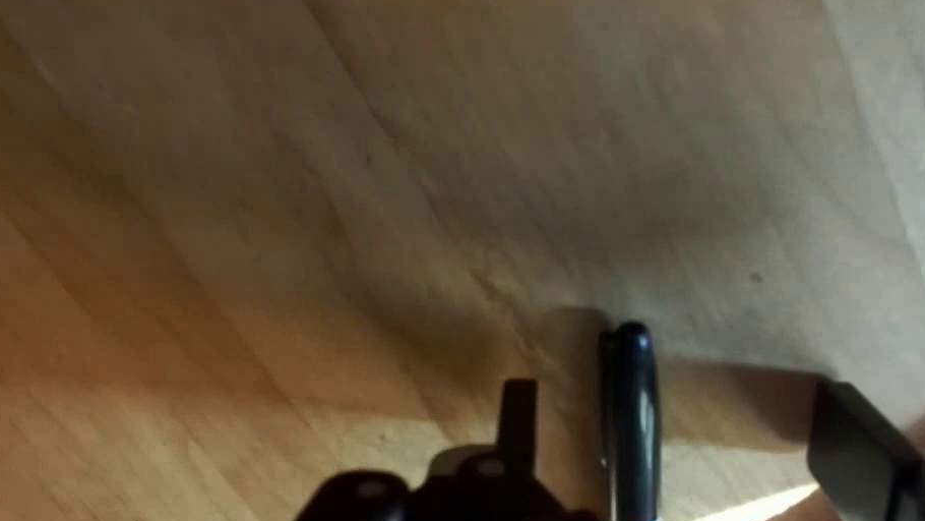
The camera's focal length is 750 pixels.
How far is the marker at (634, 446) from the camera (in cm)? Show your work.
Physical size ≈ 1.3 cm
Endpoints: (603, 448), (661, 446)
Apparent size = √((661 - 603)² + (448 - 446)²) = 58 px
Depth = focal length · physical size / apparent size = 750 · 1.3 / 58 = 16.8 cm
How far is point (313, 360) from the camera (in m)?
0.18
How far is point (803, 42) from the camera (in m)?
0.14
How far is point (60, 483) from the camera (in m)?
0.21
